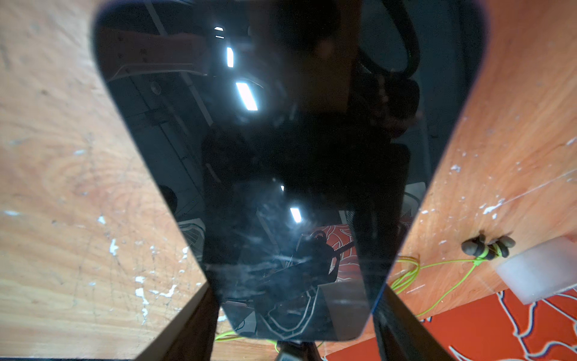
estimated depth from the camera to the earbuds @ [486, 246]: 18.9 cm
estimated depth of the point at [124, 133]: 6.1 cm
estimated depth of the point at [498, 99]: 8.3 cm
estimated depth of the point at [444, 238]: 17.5 cm
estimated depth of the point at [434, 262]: 21.2 cm
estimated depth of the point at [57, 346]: 14.8 cm
